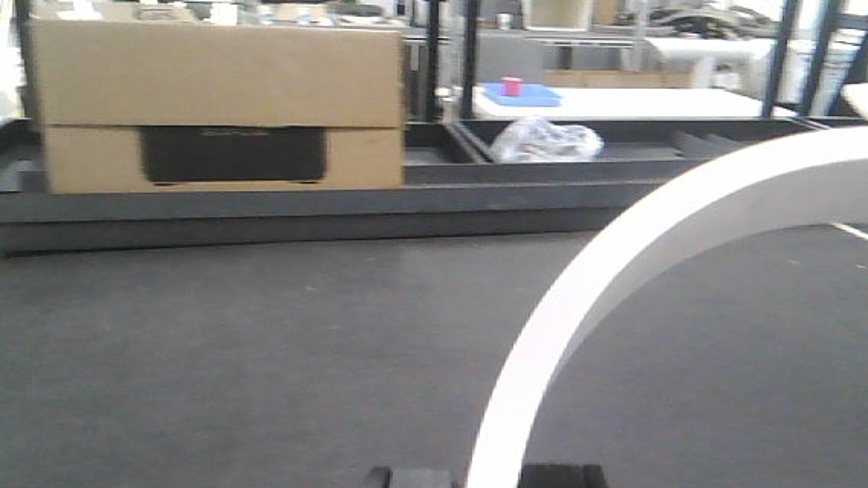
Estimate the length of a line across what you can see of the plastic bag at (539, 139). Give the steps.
Physical size: about 19.7 cm
Endpoints: (495, 140), (599, 138)
Size in pixels = sqrt((599 - 495)^2 + (140 - 138)^2) = 104 px
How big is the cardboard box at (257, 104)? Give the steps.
Physical size: about 46.9 cm
Endpoints: (38, 104), (401, 104)
Size in pixels = 401 - 38 = 363 px
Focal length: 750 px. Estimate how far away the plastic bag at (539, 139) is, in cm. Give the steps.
Depth = focal length * physical size / size in pixels = 750 * 19.7 / 104 = 142.1 cm
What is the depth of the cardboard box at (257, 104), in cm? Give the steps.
Depth = focal length * physical size / size in pixels = 750 * 46.9 / 363 = 96.9 cm
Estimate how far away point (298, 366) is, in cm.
77.3
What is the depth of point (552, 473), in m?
0.108
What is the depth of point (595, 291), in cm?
20.5
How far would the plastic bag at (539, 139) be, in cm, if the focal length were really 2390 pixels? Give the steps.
Depth = focal length * physical size / size in pixels = 2390 * 19.7 / 104 = 452.7 cm
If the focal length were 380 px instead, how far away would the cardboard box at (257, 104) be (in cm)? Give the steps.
Depth = focal length * physical size / size in pixels = 380 * 46.9 / 363 = 49.1 cm
